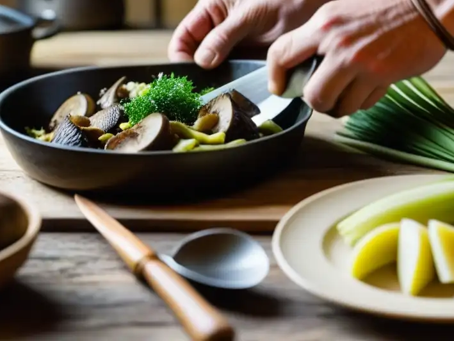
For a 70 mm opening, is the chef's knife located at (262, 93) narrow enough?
Yes.
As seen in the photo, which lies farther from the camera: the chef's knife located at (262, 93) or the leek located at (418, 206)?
The chef's knife.
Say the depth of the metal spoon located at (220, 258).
923 mm.
